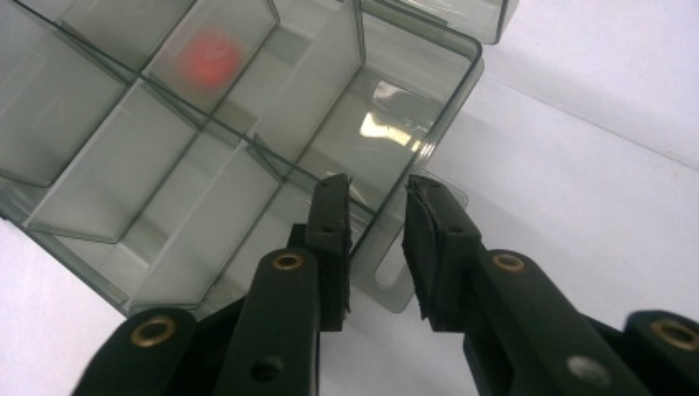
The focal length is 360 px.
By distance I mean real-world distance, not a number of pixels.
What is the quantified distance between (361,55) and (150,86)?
8.4 centimetres

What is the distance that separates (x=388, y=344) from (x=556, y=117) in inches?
4.45

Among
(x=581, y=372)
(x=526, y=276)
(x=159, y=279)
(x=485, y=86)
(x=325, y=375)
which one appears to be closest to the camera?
(x=581, y=372)

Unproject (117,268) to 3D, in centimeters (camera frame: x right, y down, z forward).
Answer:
(-9.9, 3.0, 15.2)

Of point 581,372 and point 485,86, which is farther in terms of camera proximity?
point 485,86

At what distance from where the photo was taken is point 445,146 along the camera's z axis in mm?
149

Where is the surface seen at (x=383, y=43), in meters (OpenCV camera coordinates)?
(0.015, -0.068, 0.158)

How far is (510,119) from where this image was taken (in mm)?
149

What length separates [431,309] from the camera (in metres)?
0.078

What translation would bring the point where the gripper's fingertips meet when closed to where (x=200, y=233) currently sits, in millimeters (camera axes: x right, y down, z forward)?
(-58, 5, 6)

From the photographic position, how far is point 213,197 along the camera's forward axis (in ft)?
0.377

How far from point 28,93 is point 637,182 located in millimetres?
240

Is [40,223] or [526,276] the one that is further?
[40,223]

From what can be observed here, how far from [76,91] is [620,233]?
22.9 centimetres

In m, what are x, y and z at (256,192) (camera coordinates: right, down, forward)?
(-0.035, -0.002, 0.137)

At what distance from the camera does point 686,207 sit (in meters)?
0.132

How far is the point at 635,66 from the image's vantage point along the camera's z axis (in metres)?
0.148

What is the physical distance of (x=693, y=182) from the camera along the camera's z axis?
0.134 m

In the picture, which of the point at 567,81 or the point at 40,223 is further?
the point at 567,81

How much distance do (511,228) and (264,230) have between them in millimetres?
98

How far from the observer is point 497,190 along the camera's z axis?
0.142 m

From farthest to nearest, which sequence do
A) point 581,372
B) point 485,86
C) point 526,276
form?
point 485,86 → point 526,276 → point 581,372

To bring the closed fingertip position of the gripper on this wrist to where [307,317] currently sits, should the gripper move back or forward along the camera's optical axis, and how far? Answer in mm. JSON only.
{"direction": "back", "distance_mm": 54}

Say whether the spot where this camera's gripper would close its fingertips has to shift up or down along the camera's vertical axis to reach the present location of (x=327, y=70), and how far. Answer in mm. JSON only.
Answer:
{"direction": "up", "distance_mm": 55}

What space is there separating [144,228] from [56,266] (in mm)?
44

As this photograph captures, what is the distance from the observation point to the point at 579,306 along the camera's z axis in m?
0.128

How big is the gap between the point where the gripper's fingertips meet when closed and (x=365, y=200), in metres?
0.034
